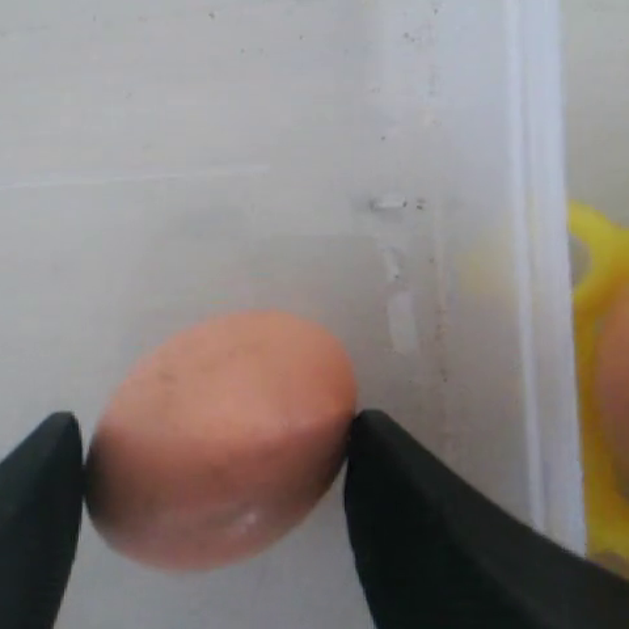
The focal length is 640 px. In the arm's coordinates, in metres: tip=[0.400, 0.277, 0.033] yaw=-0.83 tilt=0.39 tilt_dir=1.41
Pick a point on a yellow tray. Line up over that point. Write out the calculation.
Yellow tray: at (616, 249)
Going straight down, the gripper lands at: (223, 460)
Gap right in the picture: about 0.074 m
Gap up in the picture: about 0.041 m
Picture right, in the arm's axes = (cos(yaw), sin(yaw)) = (cos(-0.83), sin(-0.83)) = (0.675, -0.738)
Picture up, in the arm's axes = (-sin(yaw), cos(yaw)) = (0.738, 0.675)
Move = gap right * picture right + gap up * picture up = 0.074 * (0.675, -0.738) + 0.041 * (0.738, 0.675) = (0.080, -0.027) m
Target = tip + move = (0.400, 0.277) + (0.080, -0.027) = (0.480, 0.250) m
Length of the move = sqrt(0.080^2 + (-0.027)^2) = 0.084 m
Already lined up (within 0.02 m)? 0.084 >= 0.02, so no
